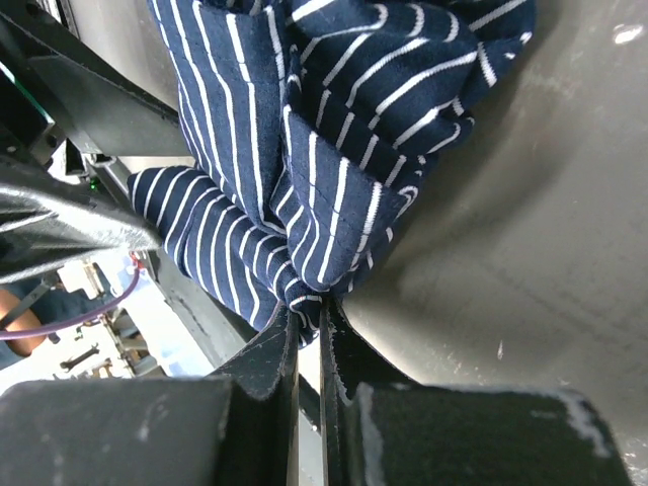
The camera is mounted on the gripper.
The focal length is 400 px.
I want to know how far the striped cloth at column 322, row 106 is from the camera. Answer in centimeters. Tell me briefly. Answer: It's roughly 8.5 cm from the lens.
How far do I need to slide sideways to line up with the striped cloth at column 322, row 106, in centimeters? Tell me briefly. Answer: 0.3 cm right, approximately.
